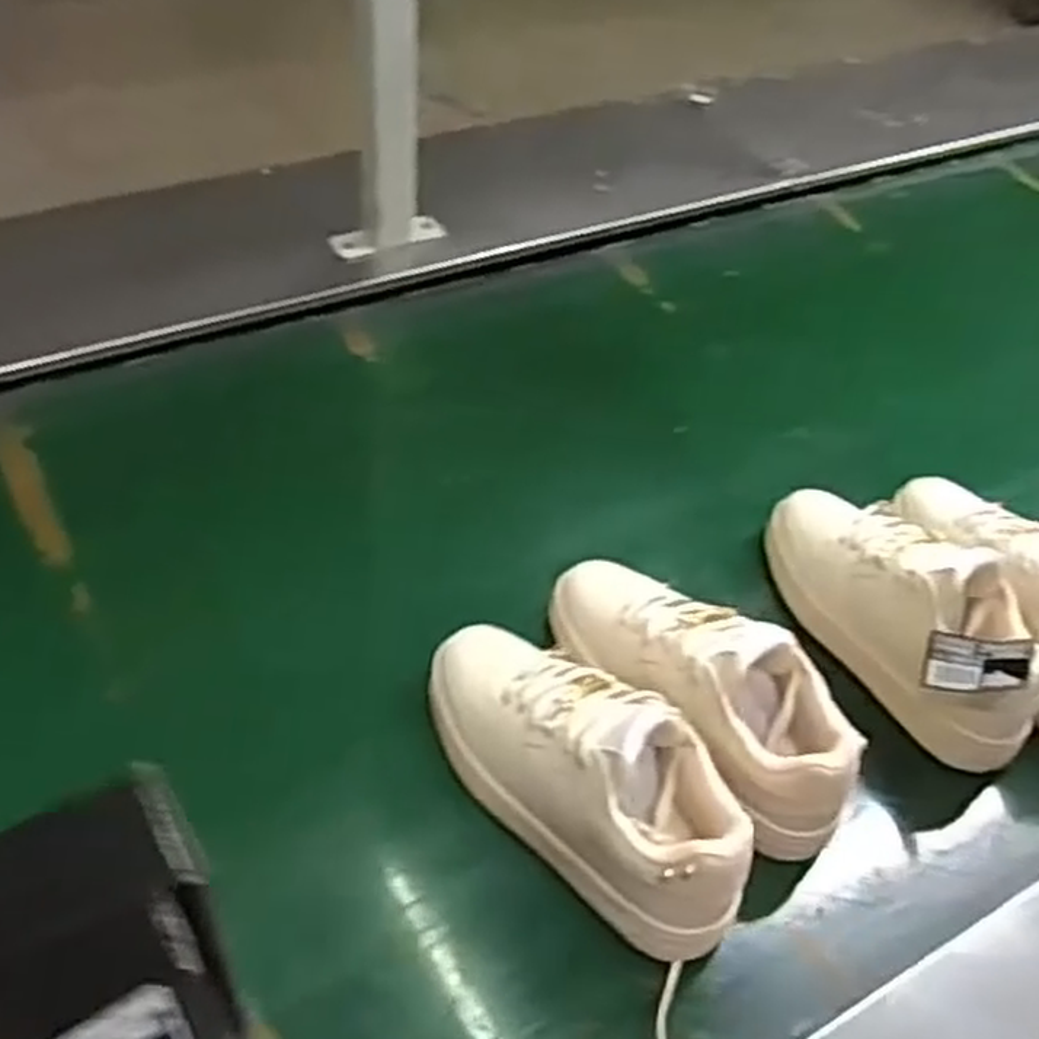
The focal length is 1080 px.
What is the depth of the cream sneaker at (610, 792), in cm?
67.0
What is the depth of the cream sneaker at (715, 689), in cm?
72.4
